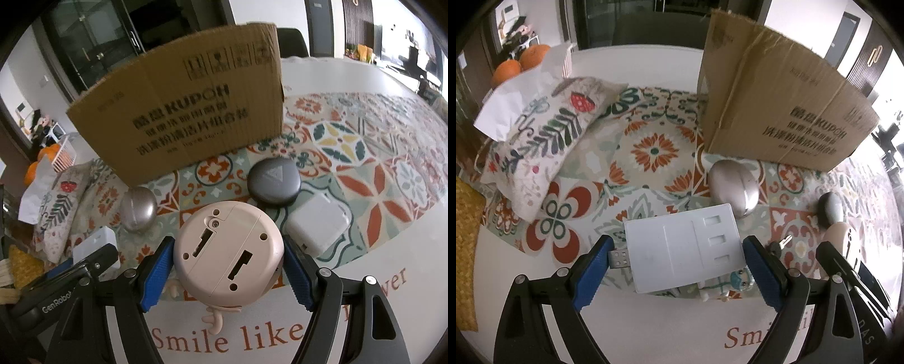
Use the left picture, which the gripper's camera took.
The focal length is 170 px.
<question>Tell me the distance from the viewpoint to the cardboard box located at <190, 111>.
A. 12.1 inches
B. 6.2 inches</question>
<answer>B</answer>
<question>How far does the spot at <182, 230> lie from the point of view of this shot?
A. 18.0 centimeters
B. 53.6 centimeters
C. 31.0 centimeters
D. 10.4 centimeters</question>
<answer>D</answer>
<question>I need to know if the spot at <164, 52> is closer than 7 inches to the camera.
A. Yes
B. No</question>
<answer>A</answer>
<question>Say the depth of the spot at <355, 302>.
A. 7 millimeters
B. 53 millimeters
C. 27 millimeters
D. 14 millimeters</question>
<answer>B</answer>
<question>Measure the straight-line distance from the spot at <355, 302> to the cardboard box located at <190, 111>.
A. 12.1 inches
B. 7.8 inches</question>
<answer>B</answer>
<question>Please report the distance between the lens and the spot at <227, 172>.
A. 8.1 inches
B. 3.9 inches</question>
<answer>A</answer>
